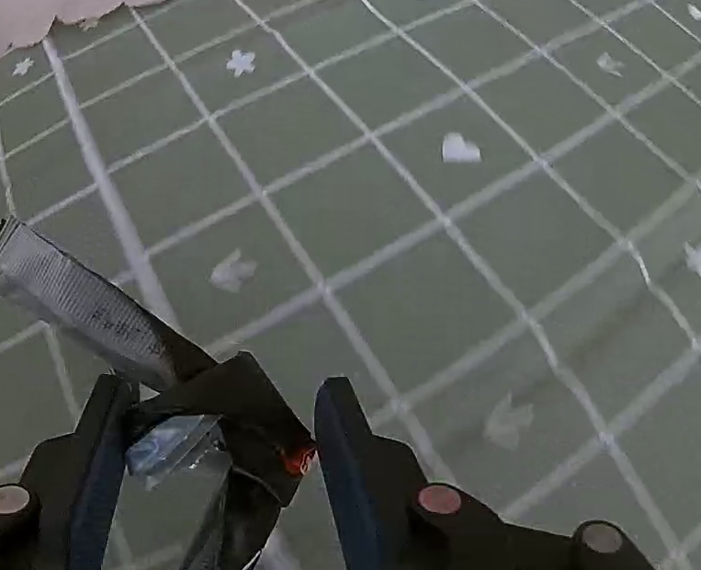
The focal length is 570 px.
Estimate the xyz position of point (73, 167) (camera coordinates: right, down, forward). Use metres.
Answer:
(-0.116, -0.049, 0.214)

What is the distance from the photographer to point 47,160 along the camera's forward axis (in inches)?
8.54

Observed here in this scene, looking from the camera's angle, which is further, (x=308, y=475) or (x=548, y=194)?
(x=548, y=194)

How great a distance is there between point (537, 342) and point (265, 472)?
103 mm

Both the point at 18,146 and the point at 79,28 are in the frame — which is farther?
the point at 79,28

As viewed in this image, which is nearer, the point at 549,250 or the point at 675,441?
the point at 675,441

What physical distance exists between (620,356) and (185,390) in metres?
0.138

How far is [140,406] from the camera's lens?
0.101 meters

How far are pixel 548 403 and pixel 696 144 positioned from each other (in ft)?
0.452

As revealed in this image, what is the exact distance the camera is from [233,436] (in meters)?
0.104

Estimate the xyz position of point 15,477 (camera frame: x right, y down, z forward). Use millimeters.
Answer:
(-106, 66, 155)

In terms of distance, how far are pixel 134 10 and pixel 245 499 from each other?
0.885 feet

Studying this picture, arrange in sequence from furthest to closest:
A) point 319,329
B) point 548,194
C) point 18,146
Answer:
1. point 18,146
2. point 548,194
3. point 319,329

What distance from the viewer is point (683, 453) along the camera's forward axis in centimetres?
15.4

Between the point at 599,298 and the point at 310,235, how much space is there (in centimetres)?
10.3

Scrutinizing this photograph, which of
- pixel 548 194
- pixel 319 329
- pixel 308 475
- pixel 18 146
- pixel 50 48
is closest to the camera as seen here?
pixel 308 475

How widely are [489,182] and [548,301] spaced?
5.0 cm

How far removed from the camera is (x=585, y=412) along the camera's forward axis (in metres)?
0.163

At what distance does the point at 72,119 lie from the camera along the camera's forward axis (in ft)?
0.746

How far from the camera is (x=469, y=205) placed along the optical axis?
0.651 ft

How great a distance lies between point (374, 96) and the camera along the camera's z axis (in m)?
0.225

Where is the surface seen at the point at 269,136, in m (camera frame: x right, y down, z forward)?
(-0.031, -0.059, 0.217)

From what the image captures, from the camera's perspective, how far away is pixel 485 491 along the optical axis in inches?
6.06
